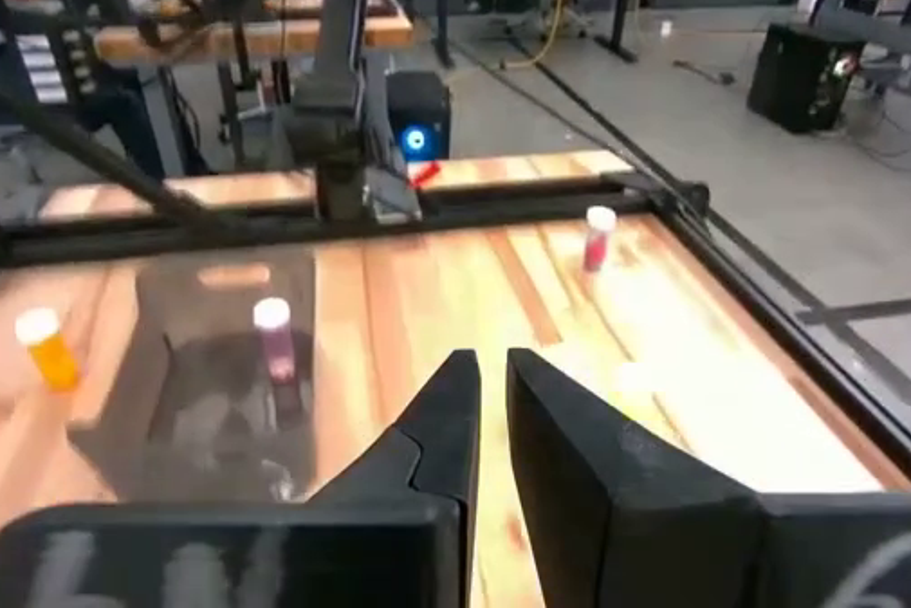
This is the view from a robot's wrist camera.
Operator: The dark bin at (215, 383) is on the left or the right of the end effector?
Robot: To reach the dark bin at (215, 383), the hand has to go left.
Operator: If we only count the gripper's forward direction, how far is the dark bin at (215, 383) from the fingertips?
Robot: Along where the gripper points, the separation between its tips and the dark bin at (215, 383) is 31.5 cm.
